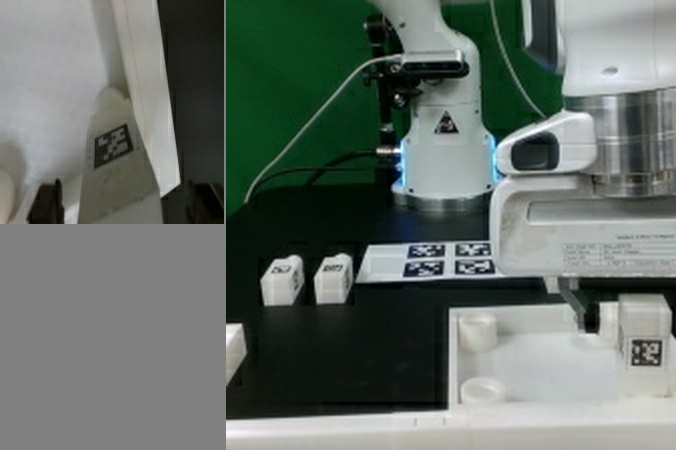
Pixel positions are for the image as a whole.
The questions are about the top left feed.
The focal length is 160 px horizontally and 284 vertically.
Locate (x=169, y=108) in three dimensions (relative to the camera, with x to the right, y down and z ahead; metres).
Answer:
(0.041, -0.001, 0.117)

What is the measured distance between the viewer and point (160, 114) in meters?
0.117

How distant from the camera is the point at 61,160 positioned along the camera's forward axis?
0.146m

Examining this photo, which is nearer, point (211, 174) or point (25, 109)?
point (25, 109)

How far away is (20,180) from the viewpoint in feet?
0.478

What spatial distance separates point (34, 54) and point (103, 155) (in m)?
0.084

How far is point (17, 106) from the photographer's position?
13.3 cm

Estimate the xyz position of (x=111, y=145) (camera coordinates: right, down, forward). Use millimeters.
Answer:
(-1, 11, 83)

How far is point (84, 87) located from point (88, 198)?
7.8 centimetres

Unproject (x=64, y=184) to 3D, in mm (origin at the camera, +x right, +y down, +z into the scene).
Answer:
(-46, 39, 148)

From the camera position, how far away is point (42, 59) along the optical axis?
0.128 m

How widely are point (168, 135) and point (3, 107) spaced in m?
0.135

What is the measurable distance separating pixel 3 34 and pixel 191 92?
16.2 cm

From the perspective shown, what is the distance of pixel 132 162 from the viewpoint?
0.070 m

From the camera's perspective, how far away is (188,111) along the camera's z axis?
5.96 inches

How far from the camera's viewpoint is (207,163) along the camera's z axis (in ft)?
0.540

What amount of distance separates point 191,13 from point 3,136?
0.564 ft

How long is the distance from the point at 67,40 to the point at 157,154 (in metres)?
0.088

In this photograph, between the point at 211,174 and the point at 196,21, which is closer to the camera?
the point at 196,21

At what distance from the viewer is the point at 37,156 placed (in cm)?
14.3

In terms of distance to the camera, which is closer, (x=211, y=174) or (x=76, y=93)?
(x=76, y=93)
